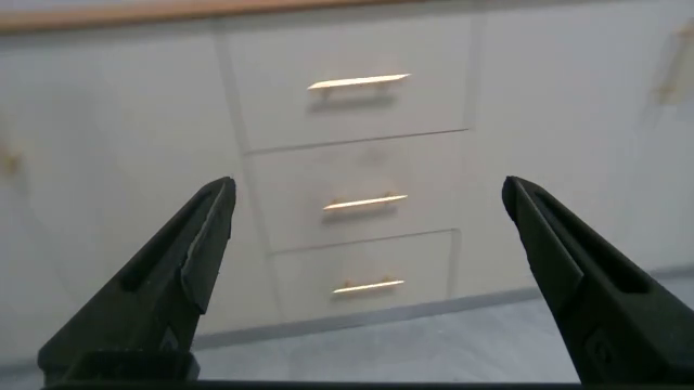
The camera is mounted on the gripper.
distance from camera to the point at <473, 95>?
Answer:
64.2 centimetres
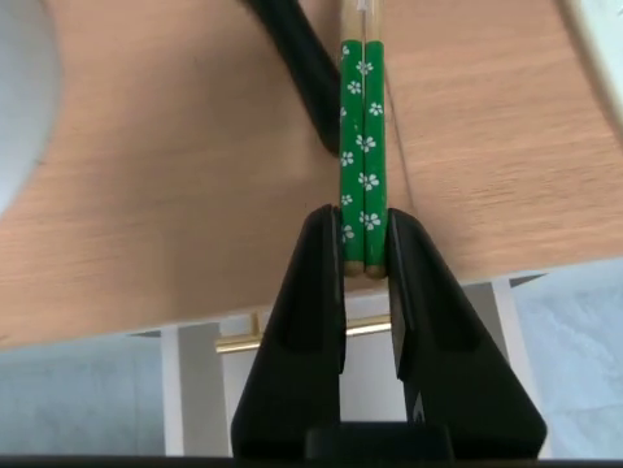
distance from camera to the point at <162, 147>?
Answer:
18.5 centimetres
